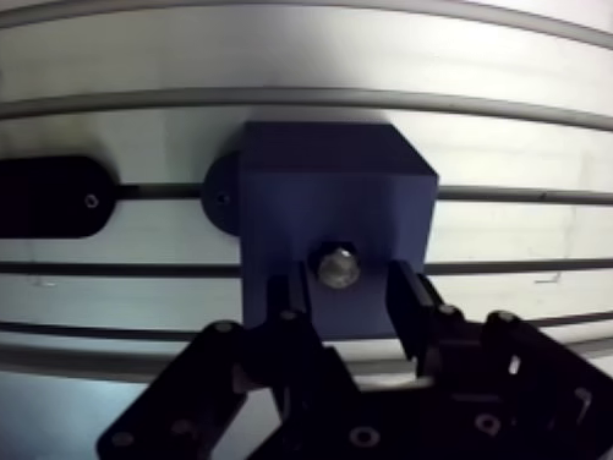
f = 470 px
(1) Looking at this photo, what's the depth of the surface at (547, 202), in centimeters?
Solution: 26.4 cm
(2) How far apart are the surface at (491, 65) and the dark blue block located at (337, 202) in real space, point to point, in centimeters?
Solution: 12.4 cm
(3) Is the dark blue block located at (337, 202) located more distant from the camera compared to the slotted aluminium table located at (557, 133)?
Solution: no
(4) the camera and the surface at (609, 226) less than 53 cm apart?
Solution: yes
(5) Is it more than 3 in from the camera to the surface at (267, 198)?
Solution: yes
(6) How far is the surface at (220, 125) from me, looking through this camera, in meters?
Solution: 0.225 m
